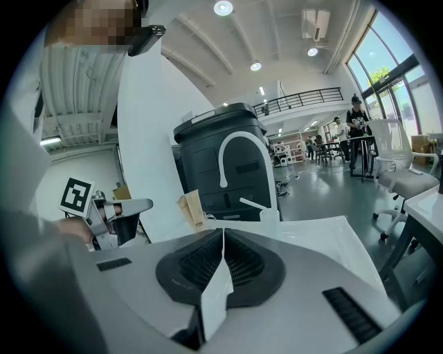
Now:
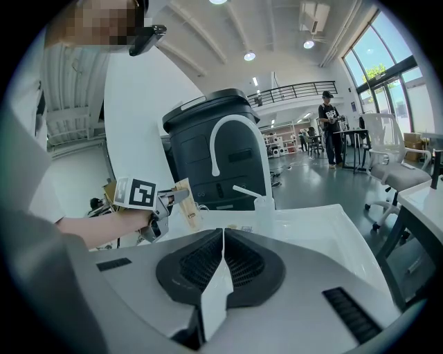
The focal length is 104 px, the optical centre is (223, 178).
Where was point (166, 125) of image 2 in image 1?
[177, 136]
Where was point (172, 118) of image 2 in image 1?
[182, 130]
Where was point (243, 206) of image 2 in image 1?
[249, 217]
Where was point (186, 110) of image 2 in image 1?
[196, 123]
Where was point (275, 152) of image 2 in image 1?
[282, 161]
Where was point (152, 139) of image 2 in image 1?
[163, 148]
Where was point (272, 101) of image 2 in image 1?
[279, 110]
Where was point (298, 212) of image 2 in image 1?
[303, 224]
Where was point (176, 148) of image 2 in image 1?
[186, 159]
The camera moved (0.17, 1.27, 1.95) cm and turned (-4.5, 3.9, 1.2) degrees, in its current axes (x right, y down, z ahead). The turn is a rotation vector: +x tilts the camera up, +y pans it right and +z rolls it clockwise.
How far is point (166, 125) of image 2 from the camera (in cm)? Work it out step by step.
Match in image 1: (177, 136)
Lens distortion: too large to triangulate
Depth ~ 50.9 cm
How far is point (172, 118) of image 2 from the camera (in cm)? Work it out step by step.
Match in image 1: (182, 130)
Lens distortion: too large to triangulate
Depth ~ 46.3 cm
